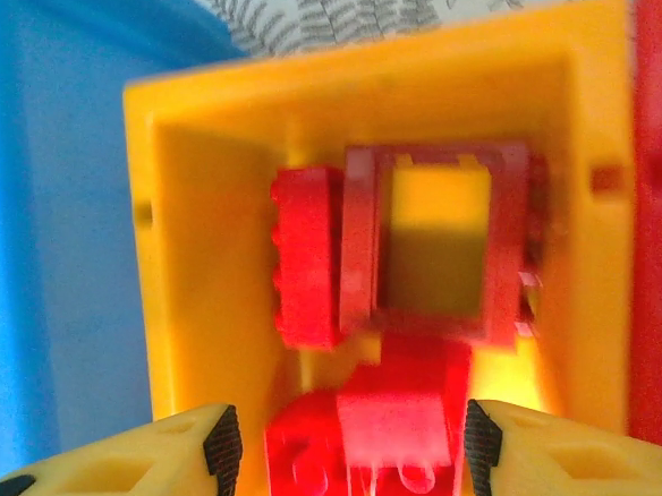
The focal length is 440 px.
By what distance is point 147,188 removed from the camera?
12.1cm

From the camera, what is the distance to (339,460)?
0.147 m

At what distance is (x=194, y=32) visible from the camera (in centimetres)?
15.0

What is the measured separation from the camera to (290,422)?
0.156m

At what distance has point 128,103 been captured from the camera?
119 mm

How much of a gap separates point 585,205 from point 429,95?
4.5cm

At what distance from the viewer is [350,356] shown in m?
0.185

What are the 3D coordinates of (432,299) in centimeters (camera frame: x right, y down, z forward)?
(3.9, 2.0, 16.9)

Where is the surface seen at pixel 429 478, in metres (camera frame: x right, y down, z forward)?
(0.034, 0.081, 0.152)

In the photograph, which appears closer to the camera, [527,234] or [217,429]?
[217,429]

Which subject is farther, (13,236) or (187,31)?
(187,31)

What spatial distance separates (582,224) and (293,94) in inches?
2.75

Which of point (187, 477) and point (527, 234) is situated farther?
point (527, 234)

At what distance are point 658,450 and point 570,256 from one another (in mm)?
38

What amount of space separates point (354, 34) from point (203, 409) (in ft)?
0.495

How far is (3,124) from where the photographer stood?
0.316 ft

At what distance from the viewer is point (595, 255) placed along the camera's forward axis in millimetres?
84
